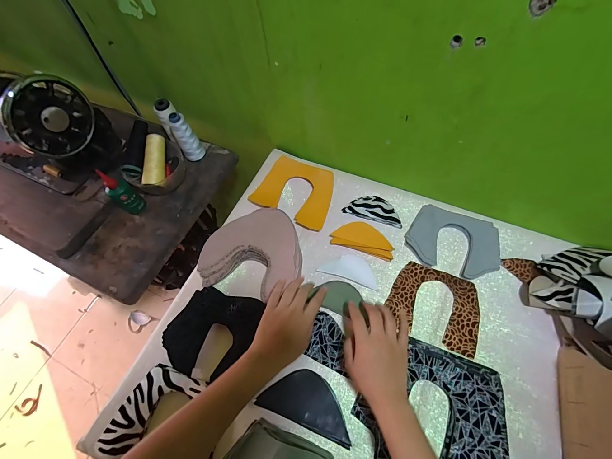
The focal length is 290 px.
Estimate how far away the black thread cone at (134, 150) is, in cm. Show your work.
Opposite edges: (141, 120), (130, 178)
Actual size: about 12.2 cm
Size in the image = sqrt((141 - 130)^2 + (178 - 120)^2) = 59 px
Distance = focal length * actual size / size in the image = 290 * 12.2 / 59 = 60.0 cm
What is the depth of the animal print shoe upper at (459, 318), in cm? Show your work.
Opposite edges: (391, 288), (479, 326)
Actual size: about 16.3 cm
Size in the image = sqrt((479 - 391)^2 + (326 - 288)^2) = 96 px
Distance = focal length * actual size / size in the image = 290 * 16.3 / 96 = 49.2 cm
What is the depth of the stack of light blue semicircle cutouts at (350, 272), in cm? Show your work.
Opposite edges: (316, 269), (377, 289)
Actual size: about 11.5 cm
Size in the image = sqrt((377 - 316)^2 + (289 - 269)^2) = 64 px
Distance = focal length * actual size / size in the image = 290 * 11.5 / 64 = 52.1 cm
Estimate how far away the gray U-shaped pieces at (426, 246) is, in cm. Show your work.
Opposite edges: (404, 235), (500, 262)
Actual size: about 18.3 cm
Size in the image = sqrt((500 - 404)^2 + (262 - 235)^2) = 100 px
Distance = focal length * actual size / size in the image = 290 * 18.3 / 100 = 53.1 cm
